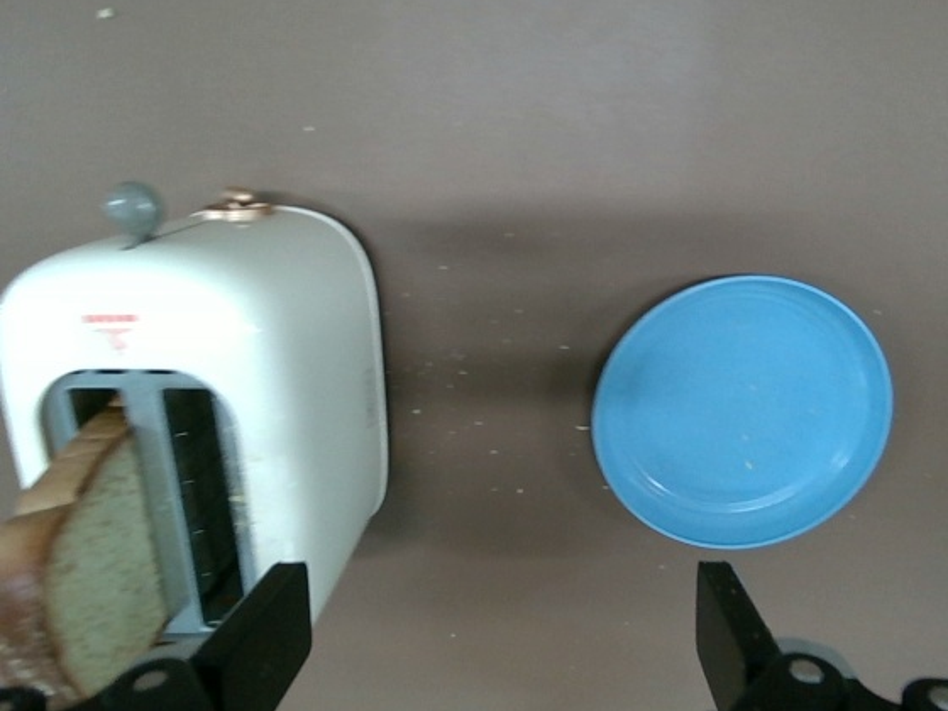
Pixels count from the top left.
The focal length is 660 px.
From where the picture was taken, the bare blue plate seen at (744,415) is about 45 cm away.
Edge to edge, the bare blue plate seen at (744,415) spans 20 cm.
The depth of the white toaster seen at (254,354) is 28 cm.
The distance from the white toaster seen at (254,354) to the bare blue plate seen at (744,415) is 32 cm.
